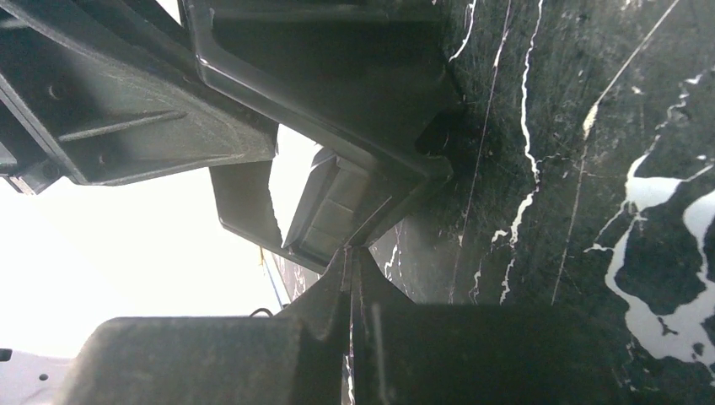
Does the gap between the lens and the point at 634,148 exceed 11 cm? Answer: No
Any idea how far the point at 29,335 is from the point at 98,25, in cm? Answer: 75.9
Camera-to-point at 679,26 range, in cm? Answer: 6.5
is the point at 29,335 nearer to camera compared to the point at 334,245 Answer: No
What's the camera's distance to the point at 98,25, in cm? Answer: 12.1
From this vantage point, how far off is the point at 437,35, in cm? Answer: 12.4
How far away does the point at 679,65 sit from the point where this was shot, in cm? Answer: 6.5
